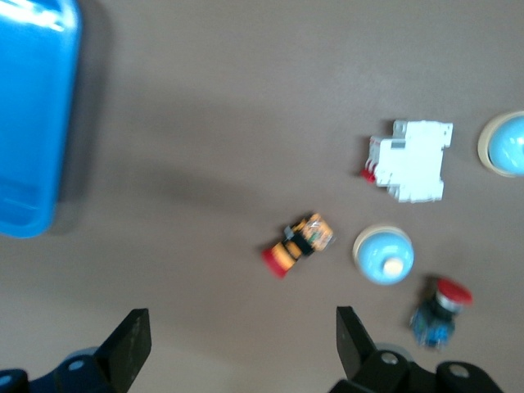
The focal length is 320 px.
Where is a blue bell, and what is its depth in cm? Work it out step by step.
Position in the image: (501, 142)
Endpoints: (501, 115), (501, 174)
Apparent size = 174 − 115 = 59 px
Actual size ≈ 6.0 cm
Depth = focal length × actual size / apparent size = 320 × 6.0 / 59 = 32.5 cm
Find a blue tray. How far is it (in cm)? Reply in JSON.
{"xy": [38, 29], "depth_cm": 30.8}
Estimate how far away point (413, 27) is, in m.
0.300
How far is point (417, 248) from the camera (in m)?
0.367
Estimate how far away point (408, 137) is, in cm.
29.7
